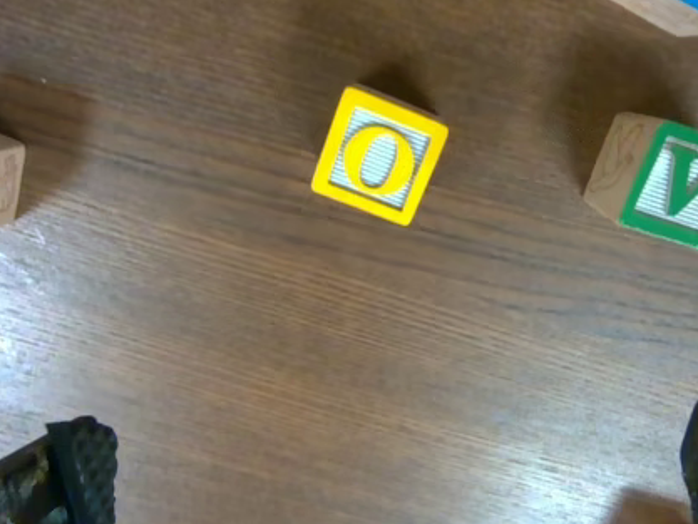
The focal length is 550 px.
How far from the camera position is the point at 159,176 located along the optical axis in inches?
7.40

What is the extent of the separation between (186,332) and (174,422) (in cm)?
4.1

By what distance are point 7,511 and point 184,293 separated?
13.5cm

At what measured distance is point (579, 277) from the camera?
186 millimetres

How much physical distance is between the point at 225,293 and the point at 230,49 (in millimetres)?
84

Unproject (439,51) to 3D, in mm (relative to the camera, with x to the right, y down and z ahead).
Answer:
(28, -66, 166)

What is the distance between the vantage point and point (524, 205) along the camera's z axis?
0.180 metres

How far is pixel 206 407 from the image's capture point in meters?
0.218

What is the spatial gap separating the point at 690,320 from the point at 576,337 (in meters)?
0.041

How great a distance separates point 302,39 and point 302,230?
6.2 cm

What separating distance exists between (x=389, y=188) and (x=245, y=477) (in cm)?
14.4

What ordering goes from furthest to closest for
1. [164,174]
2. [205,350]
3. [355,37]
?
1. [205,350]
2. [164,174]
3. [355,37]

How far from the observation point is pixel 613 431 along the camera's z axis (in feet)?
0.675

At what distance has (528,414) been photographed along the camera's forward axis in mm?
207

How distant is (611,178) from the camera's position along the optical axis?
0.159 m

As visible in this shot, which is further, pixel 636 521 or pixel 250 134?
pixel 636 521

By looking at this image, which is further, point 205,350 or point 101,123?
point 205,350

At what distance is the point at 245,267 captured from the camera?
19.6 cm

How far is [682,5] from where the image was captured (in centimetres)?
13.1

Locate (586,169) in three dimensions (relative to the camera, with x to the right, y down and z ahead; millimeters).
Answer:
(78, -30, 174)

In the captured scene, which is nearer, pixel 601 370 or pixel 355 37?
pixel 355 37

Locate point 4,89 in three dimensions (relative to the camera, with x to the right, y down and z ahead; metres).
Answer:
(-0.113, -0.057, 0.183)

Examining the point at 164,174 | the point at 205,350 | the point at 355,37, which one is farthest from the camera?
the point at 205,350
